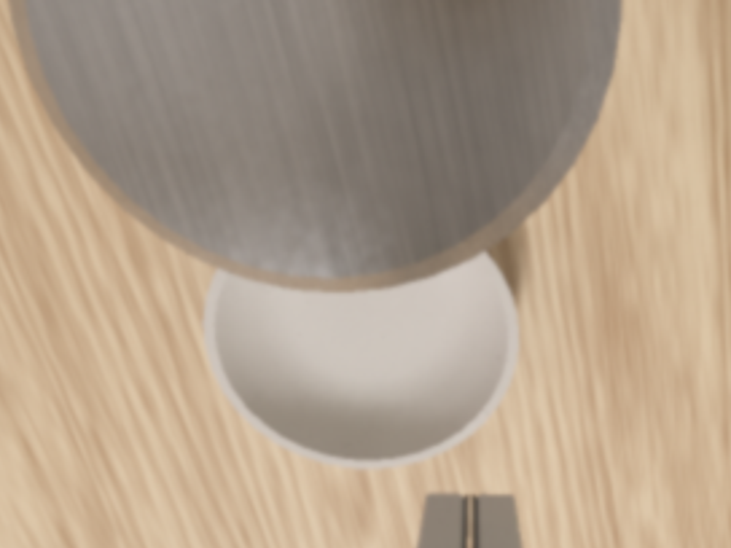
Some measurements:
The bowl located at x=366, y=363 is how far from the point at x=374, y=490? Use a full sentence. Answer: The Euclidean distance from the point at x=374, y=490 to the bowl located at x=366, y=363 measures 5.2 cm.
Compared with the point at x=705, y=116, is the bowl located at x=366, y=363 farther from the camera? Return a boolean. Answer: true
Could you estimate how far the point at x=627, y=463 is from the camera? Use a full sentence. Answer: Measured from the camera, the point at x=627, y=463 is 24.4 cm away.
What's the z-distance of the point at x=331, y=441 from the camera? Use a full sentence. Answer: The point at x=331, y=441 sits 23.4 cm from the camera.
Depth estimate for the point at x=673, y=538, please. Use a full sentence. Answer: The point at x=673, y=538 has a depth from the camera of 25.5 cm.
Camera-to-point at x=374, y=490 range? Use a full sentence. Answer: The camera is separated from the point at x=374, y=490 by 26.0 cm.
what depth is the point at x=213, y=342 at
Use a full sentence. Answer: Looking through the camera, the point at x=213, y=342 is about 21.9 cm away.
How far does the point at x=331, y=441 sit from the point at x=471, y=366? Use a full sentence. Answer: distance from the point at x=471, y=366 to the point at x=331, y=441 is roughly 4.8 cm
